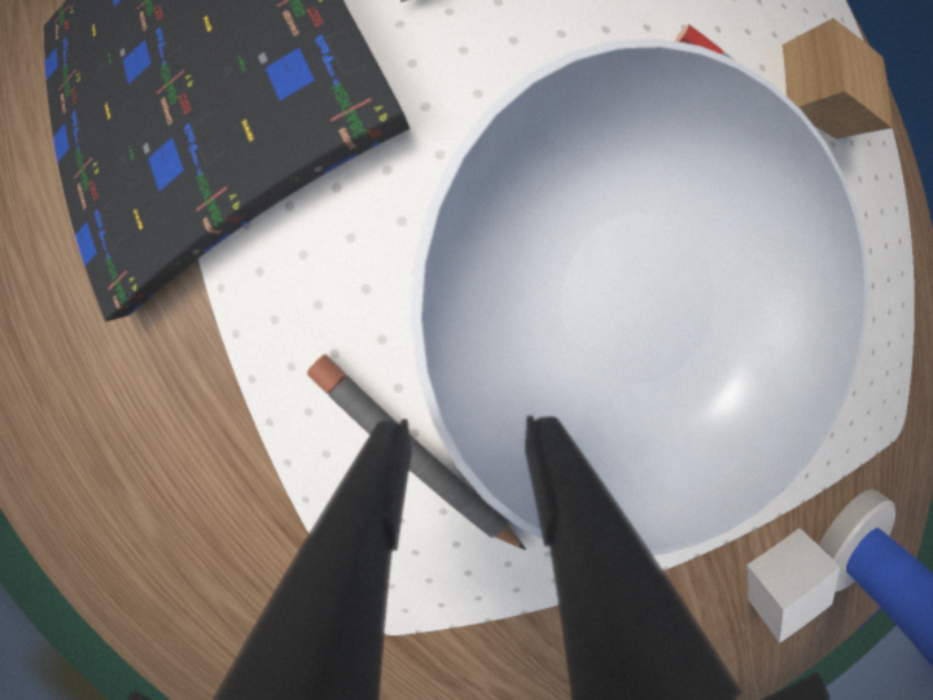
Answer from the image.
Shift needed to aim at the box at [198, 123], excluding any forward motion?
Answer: 0.107 m to the left, then 0.096 m up
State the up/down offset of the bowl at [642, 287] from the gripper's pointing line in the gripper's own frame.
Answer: 0.023 m up
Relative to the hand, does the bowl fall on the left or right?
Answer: right
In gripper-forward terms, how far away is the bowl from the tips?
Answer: approx. 0.066 m
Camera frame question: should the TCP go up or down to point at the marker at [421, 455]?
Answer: down
